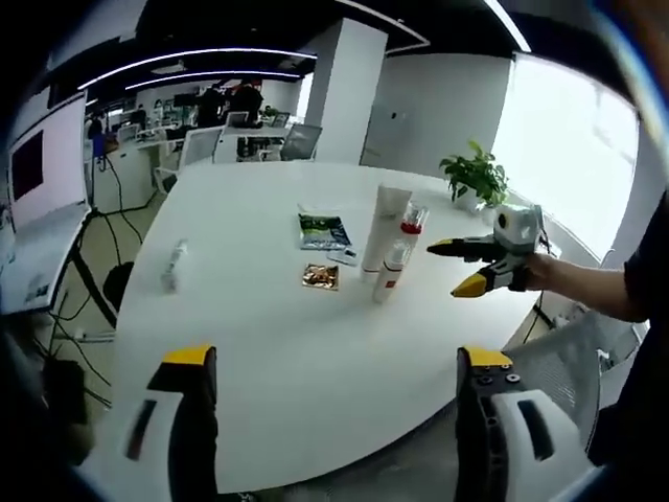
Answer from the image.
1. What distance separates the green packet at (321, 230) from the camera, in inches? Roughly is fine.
21
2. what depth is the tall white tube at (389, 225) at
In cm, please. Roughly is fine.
35
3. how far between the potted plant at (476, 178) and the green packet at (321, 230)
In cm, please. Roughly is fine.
85
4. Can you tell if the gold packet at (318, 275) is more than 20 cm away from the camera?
yep
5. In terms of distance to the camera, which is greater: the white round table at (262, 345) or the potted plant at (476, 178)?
potted plant
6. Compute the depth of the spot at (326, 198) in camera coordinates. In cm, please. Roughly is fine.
73
